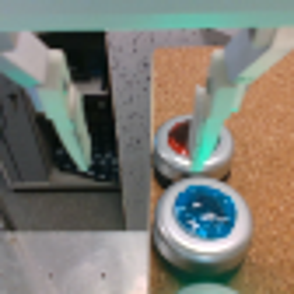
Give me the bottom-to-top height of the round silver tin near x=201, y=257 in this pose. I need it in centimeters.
approximately 4.1 centimetres

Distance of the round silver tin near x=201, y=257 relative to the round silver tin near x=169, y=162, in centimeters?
approximately 8.2 centimetres

